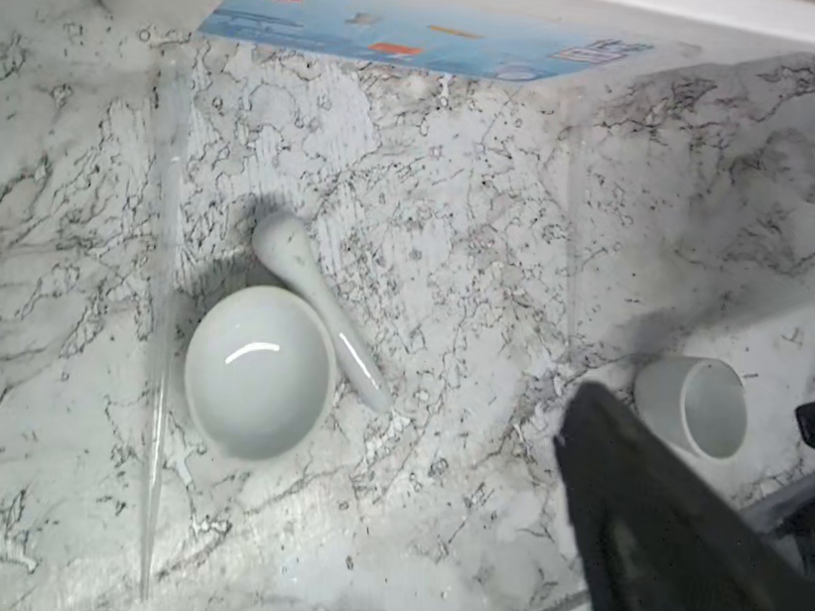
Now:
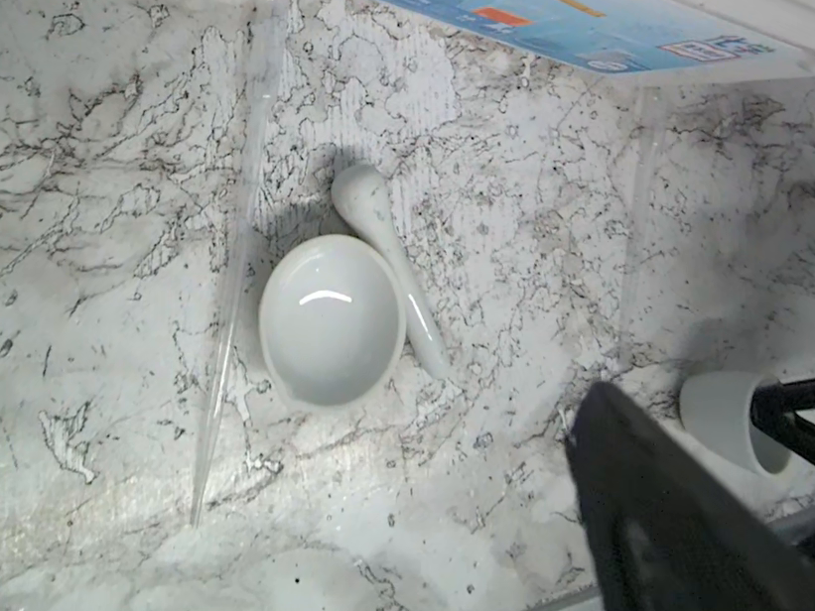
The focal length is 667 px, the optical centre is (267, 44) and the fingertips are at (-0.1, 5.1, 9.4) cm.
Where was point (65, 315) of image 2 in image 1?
out of view
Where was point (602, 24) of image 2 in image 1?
[485, 44]
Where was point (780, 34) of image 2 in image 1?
[646, 33]
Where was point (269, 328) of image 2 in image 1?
[196, 391]
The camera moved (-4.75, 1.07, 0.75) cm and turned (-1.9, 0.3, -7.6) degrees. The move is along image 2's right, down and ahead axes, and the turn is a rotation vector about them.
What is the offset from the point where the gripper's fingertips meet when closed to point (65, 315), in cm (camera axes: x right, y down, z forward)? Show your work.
Same point in image 1: out of view, so can't triangulate
Estimated depth ≈ 26.0 cm
Right of the camera ≈ -7.9 cm
Down from the camera ≈ 9.9 cm
From the fingertips = (right, down, depth) − fingertips = (-7.9, 9.9, 26.0) − (-0.1, 5.1, 9.4) = (-7.8, 4.8, 16.6) cm
Would the fingertips close on that exact spot? no
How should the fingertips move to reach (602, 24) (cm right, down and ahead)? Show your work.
Same point in image 1: (485, 44)
Lens distortion: small
Corrected for the turn = (485, 44) rotated by (1.9, -0.3, 7.6) degrees = (481, 51)
Disparity in x = 481 − 602 = -121 px
Pixels from centre = 481 − 267 = 214 px
Depth = (focal length × move right − pixels from centre × move ahead) / disparity = (667 × (-4.75) − 214 × 0.75) / (-121) = (-3168.25 − 160.5) / (-121) = -3328.75 / (-121) = 27.5 cm
Right of the camera = (x − centre x) × depth / focal length = (602 − 267) × 27.5 / 667 = 13.8 cm
Down from the camera = (y − centre y) × depth / focal length = (24 − 44) × 27.5 / 667 = -0.8 cm
From the fingertips = (right, down, depth) − fingertips = (13.8, -0.8, 27.5) − (-0.1, 5.1, 9.4) = (13.9, -5.9, 18.1) cm
Would the fingertips close on that exact spot? no
